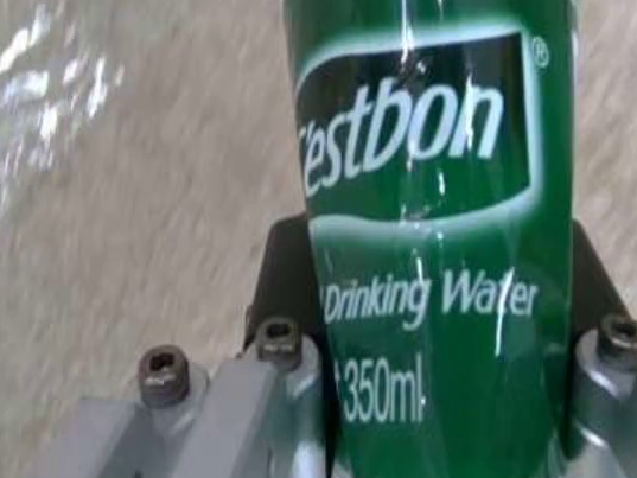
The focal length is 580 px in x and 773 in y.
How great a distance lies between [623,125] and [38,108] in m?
0.26

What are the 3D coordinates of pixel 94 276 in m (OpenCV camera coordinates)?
(-0.080, 0.010, 0.215)

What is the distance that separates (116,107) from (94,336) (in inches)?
2.51

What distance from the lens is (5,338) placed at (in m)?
0.21

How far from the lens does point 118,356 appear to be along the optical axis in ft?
0.70

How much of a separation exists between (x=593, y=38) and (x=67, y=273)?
0.808 feet

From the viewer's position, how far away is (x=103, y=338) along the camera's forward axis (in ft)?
0.70

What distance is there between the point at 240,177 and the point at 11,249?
82 mm

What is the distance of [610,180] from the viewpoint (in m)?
0.27

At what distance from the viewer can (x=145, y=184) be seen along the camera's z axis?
0.22 meters

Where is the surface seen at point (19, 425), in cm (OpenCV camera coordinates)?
(-10.1, 4.7, 20.5)

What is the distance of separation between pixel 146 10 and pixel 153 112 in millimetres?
30

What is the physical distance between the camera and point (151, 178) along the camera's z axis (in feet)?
0.73

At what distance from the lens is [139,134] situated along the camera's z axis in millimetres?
223

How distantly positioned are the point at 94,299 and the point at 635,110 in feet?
0.83

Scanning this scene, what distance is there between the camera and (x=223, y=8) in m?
0.23

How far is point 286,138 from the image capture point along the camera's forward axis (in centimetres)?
23.6

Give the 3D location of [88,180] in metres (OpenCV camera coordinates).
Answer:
(-0.083, -0.016, 0.218)
